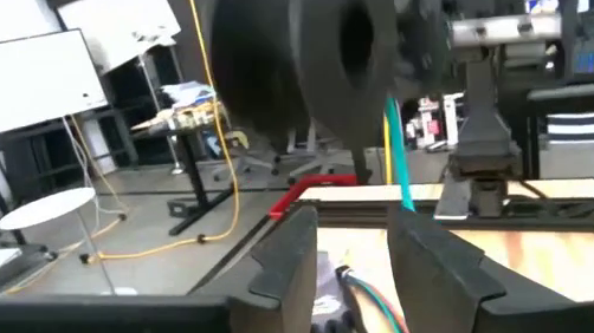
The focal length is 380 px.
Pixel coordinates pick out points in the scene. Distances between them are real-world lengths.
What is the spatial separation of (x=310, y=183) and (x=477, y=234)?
2.377 meters

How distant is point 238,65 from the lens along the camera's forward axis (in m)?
0.118

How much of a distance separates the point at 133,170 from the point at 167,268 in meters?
3.088

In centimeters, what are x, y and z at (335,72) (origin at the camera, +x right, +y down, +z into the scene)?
(1.2, -2.9, 11.9)

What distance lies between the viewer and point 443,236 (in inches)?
3.25

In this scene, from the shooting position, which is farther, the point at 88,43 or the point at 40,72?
the point at 88,43

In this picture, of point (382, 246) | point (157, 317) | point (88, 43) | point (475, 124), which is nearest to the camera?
point (157, 317)

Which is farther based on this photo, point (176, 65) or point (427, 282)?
point (176, 65)

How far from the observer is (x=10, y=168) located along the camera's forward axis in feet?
12.518

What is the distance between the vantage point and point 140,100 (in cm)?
440.4

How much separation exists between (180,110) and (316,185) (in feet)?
3.684

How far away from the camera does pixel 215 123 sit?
93.61 inches

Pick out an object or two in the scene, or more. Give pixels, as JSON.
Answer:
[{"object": "green cord", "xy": [395, 160]}]

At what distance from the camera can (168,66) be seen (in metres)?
4.082

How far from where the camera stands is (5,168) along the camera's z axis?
377.5cm

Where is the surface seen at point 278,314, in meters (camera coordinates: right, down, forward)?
(-0.003, 0.022, 0.057)

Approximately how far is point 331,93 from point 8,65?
4365mm

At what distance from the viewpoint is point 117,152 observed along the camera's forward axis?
4913mm
